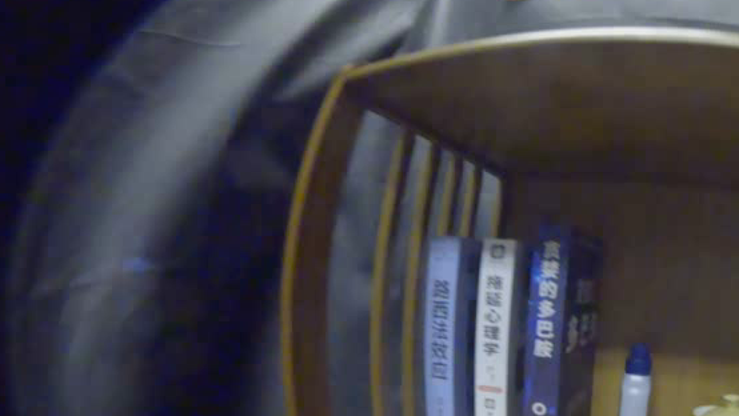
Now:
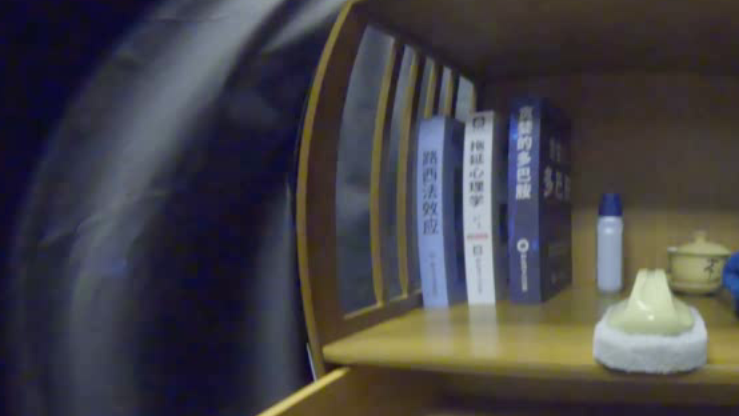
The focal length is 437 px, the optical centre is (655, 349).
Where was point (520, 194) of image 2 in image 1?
[540, 350]
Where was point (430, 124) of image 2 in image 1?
[442, 245]
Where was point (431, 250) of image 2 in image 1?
[439, 394]
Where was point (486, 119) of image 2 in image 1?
[506, 249]
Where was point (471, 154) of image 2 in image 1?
[487, 291]
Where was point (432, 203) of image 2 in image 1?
[442, 344]
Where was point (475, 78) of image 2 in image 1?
[502, 174]
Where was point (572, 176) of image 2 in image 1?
[600, 313]
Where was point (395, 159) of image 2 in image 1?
[402, 285]
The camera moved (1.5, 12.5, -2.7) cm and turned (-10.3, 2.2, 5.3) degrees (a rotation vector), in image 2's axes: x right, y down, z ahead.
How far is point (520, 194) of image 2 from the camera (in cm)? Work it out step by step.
Same point in image 1: (540, 350)
Lens distortion: too large to triangulate
Depth by eye ≈ 41.9 cm
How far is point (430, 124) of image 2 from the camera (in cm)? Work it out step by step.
Same point in image 1: (442, 245)
Lens distortion: too large to triangulate
Depth by eye ≈ 37.1 cm
